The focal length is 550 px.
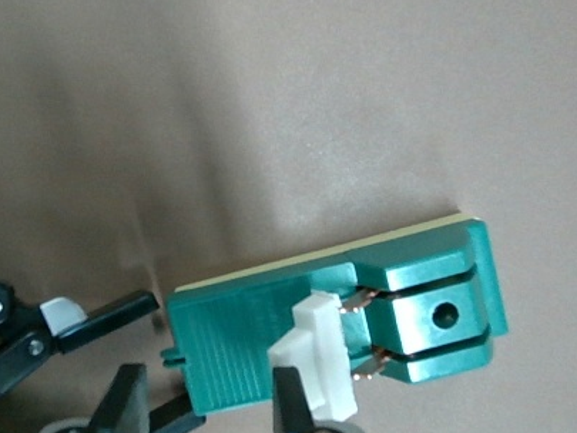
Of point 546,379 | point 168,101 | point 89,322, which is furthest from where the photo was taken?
point 546,379

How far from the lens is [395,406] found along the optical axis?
9.25 inches

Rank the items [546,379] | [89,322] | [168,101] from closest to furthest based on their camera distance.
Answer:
[89,322], [168,101], [546,379]

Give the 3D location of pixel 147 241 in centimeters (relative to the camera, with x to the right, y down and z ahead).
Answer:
(-5.6, 1.0, 21.6)

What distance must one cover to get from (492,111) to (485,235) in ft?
0.173

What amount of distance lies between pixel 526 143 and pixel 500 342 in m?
0.082

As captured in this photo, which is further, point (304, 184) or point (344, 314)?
point (304, 184)

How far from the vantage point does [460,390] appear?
0.237 meters

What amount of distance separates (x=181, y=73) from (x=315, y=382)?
0.405ft

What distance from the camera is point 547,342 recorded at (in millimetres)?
238

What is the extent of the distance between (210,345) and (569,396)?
15.6 cm

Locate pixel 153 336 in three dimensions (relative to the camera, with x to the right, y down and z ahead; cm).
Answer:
(-5.5, 4.9, 22.1)

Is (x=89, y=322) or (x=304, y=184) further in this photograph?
(x=304, y=184)

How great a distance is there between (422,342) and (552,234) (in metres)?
0.088

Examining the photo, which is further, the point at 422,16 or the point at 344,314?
the point at 422,16

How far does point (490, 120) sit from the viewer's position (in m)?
0.223

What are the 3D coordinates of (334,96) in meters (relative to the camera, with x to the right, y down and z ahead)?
(0.018, -0.047, 0.216)

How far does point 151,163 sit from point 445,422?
0.532 ft

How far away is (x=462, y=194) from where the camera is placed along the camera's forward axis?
8.89 inches

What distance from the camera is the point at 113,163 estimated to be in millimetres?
211

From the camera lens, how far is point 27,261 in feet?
0.698

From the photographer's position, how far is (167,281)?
0.219 meters

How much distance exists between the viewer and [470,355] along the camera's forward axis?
18.4cm
